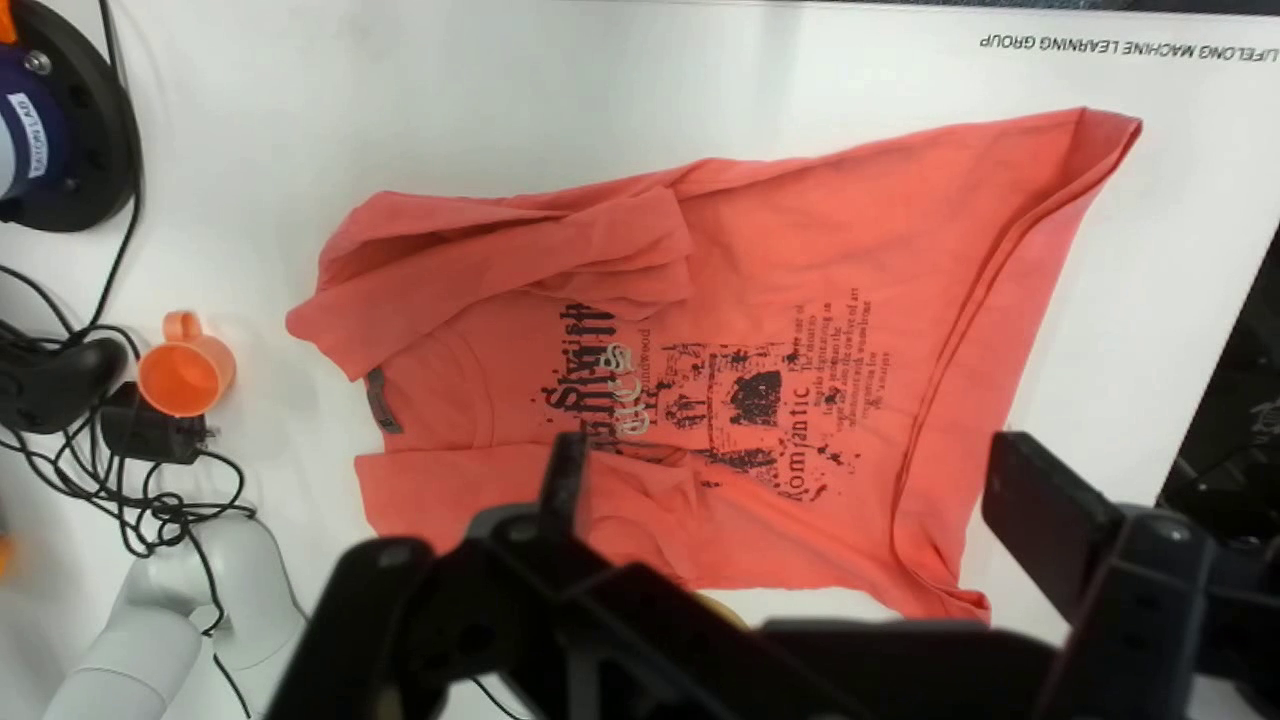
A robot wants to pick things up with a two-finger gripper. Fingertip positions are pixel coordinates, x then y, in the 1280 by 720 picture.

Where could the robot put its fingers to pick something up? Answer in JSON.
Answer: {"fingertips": [[149, 323], [234, 415]]}

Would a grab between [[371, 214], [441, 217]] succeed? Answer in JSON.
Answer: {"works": false, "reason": "too_narrow"}

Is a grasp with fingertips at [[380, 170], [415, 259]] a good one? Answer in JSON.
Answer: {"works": true}

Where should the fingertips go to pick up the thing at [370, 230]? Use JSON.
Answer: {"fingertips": [[372, 176], [412, 253]]}

